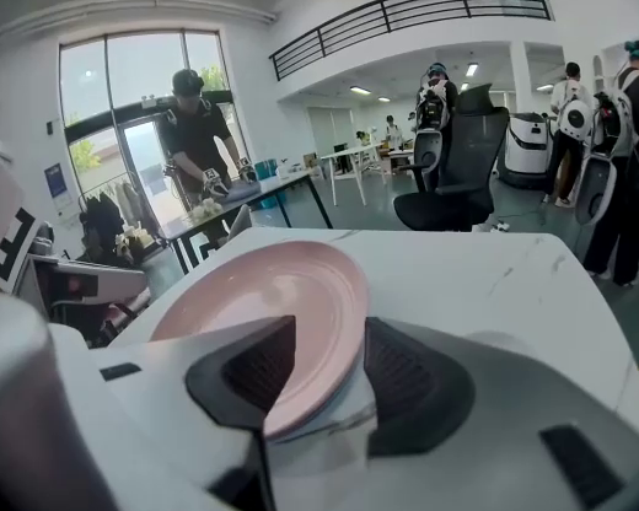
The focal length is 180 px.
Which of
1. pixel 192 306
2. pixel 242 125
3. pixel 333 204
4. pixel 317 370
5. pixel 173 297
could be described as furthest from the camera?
pixel 242 125

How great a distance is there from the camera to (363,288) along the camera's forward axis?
0.620 feet

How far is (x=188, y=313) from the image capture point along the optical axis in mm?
227

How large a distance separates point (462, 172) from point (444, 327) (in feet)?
3.85

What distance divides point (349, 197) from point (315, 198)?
1554 mm

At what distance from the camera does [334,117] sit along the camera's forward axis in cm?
522.0

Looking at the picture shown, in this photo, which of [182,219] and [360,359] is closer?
[360,359]

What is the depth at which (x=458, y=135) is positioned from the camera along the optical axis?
83.6 centimetres

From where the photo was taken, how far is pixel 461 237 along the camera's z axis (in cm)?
25.7

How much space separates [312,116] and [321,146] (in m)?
1.03

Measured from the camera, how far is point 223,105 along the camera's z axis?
3.08 meters

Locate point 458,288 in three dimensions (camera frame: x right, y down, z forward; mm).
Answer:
(166, 44, 190)

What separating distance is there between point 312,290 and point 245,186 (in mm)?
1114

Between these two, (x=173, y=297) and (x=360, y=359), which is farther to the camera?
(x=173, y=297)

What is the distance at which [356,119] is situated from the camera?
4.84 metres

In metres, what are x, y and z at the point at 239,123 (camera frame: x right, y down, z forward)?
(-1.941, -3.017, 3.490)

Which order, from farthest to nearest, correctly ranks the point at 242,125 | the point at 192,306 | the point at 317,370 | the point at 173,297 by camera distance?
the point at 242,125, the point at 173,297, the point at 192,306, the point at 317,370

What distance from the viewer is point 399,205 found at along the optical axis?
1122mm

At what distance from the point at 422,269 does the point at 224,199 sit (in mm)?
1166

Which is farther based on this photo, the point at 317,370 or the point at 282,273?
the point at 282,273

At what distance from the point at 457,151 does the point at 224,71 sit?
507.2cm

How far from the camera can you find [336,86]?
3.73 metres

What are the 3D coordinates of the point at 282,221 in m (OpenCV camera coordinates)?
(-0.564, -0.499, 2.711)
